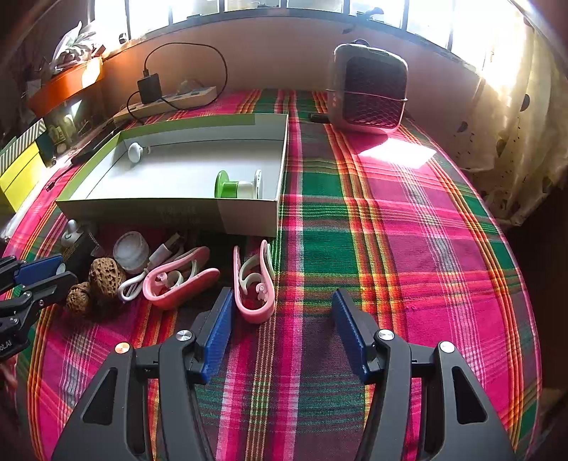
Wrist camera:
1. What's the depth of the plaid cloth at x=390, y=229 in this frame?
16.2 cm
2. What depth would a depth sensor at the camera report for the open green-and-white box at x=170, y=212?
13.8 cm
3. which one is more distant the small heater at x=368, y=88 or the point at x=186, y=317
the small heater at x=368, y=88
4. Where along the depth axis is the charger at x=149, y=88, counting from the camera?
32.5 cm
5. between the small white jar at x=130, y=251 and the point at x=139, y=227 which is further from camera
the point at x=139, y=227
